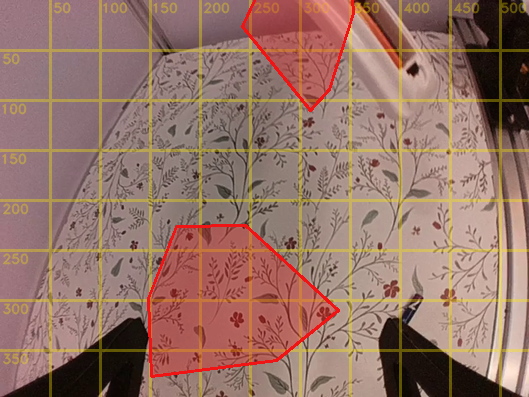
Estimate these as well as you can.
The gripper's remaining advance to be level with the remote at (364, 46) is 3.3 in.
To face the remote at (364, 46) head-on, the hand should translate 2.1 in to the right and 4.1 in up.
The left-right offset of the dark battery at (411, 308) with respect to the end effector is 5.8 in to the right.
